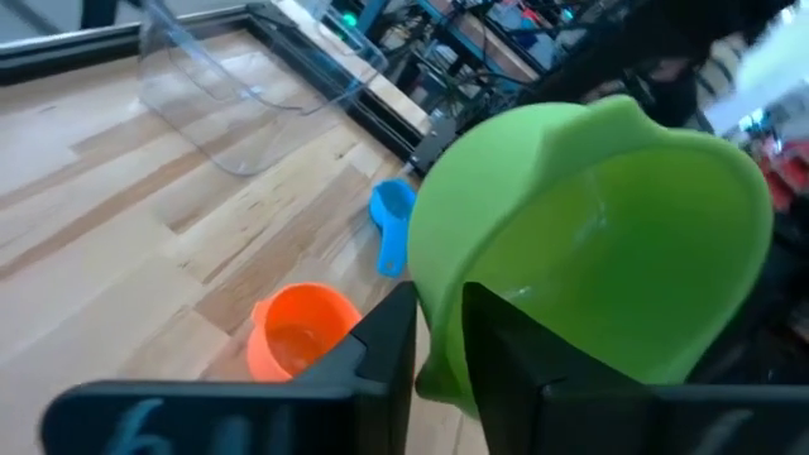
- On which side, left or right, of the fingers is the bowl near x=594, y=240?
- Right.
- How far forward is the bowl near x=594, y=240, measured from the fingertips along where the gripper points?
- 0.032 m.
